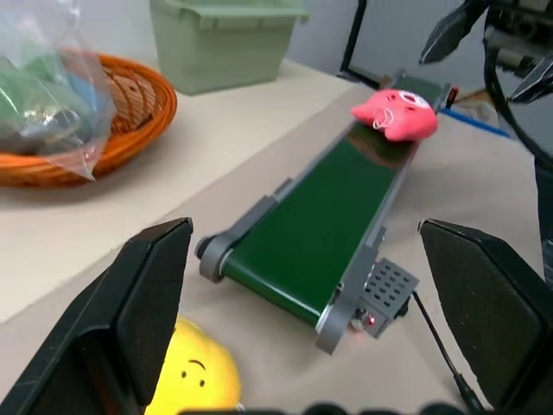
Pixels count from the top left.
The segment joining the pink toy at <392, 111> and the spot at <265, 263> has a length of 24.7 cm.
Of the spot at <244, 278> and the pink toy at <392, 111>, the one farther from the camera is the pink toy at <392, 111>.
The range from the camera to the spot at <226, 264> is 22.5 cm.
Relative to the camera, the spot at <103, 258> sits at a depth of 30.3 cm.
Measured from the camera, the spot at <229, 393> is 18.8 cm away.
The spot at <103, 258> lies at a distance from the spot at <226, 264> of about 14.5 cm.
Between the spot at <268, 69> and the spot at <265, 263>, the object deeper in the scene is the spot at <268, 69>.
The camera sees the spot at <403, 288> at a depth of 27.9 cm.
